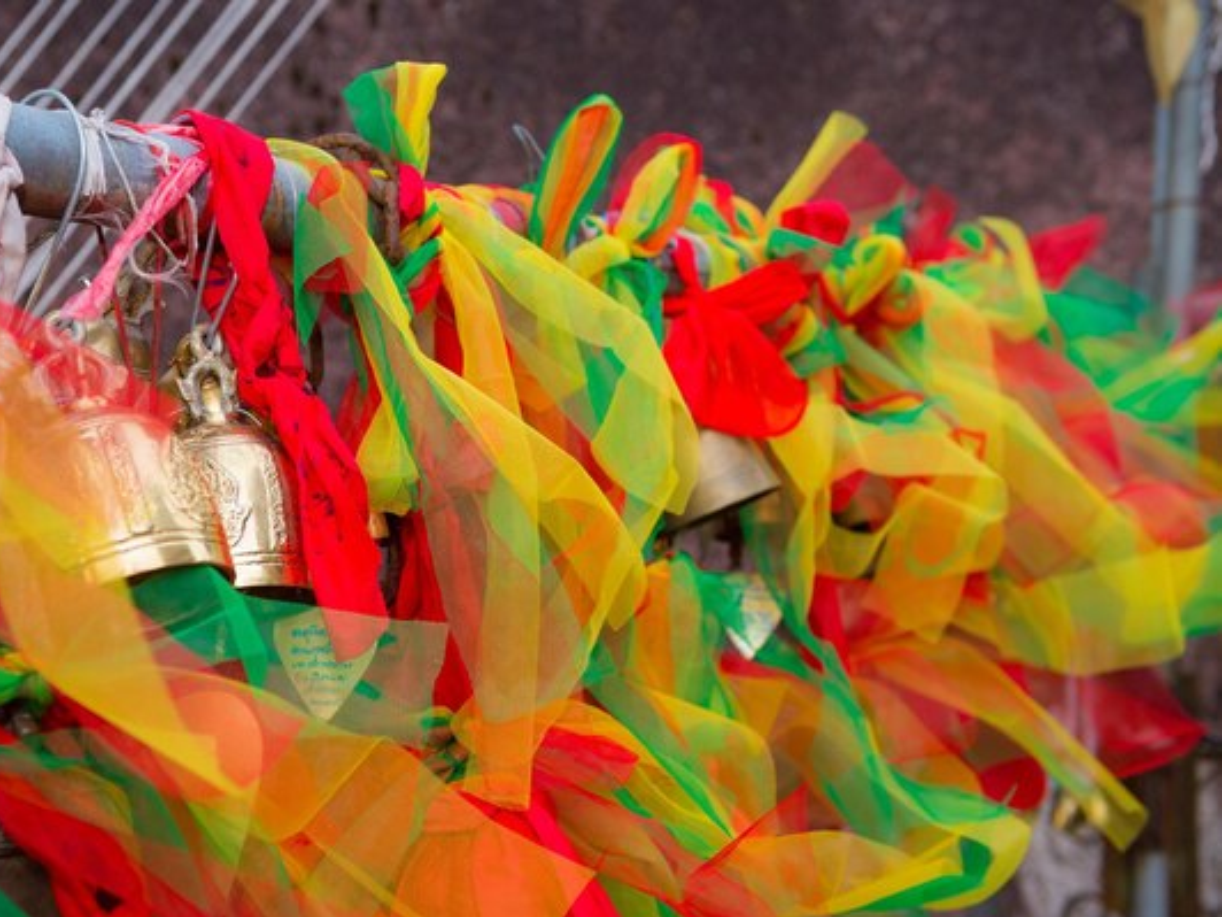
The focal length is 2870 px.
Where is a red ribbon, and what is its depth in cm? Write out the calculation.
Position in the image: (288, 387)
Edge pixels: (210, 116), (366, 649)
Apparent span = √((366 − 210)² + (649 − 116)²) = 555 px
Physical span ≈ 32.5 cm
Depth = focal length × physical span / apparent span = 2870 × 32.5 / 555 = 168.1 cm
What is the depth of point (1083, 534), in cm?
219.7
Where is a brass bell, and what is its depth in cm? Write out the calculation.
Position in the image: (240, 472)
Edge pixels: (189, 334), (285, 587)
Apparent span = √((285 − 189)² + (587 − 334)²) = 271 px
Physical span ≈ 15.6 cm
Depth = focal length × physical span / apparent span = 2870 × 15.6 / 271 = 165.2 cm
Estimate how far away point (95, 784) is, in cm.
160.6
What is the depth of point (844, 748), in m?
2.02
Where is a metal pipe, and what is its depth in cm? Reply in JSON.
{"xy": [58, 157], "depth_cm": 160.7}
